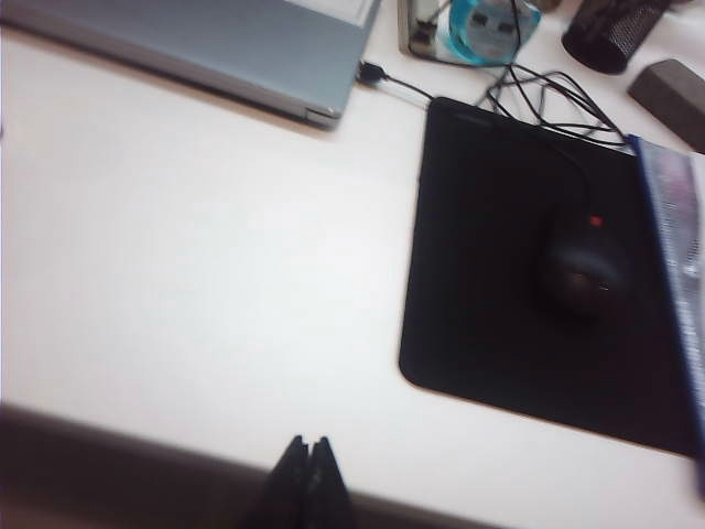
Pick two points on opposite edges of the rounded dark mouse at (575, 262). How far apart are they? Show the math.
Real size ≈ 6.0 cm
Edges: (542, 252), (629, 278)
Size in the image = √((629 − 542)² + (278 − 252)²) = 91 px
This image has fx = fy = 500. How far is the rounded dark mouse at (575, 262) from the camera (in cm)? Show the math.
Distance from the camera = focal length × real size ÷ size in the image = 500 × 6.0 ÷ 91 = 33.0 cm
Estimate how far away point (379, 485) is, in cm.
25.2
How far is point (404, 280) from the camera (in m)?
0.33
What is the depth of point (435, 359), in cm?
30.1
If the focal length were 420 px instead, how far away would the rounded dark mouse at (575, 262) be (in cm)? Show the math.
Distance from the camera = focal length × real size ÷ size in the image = 420 × 6.0 ÷ 91 = 27.7 cm
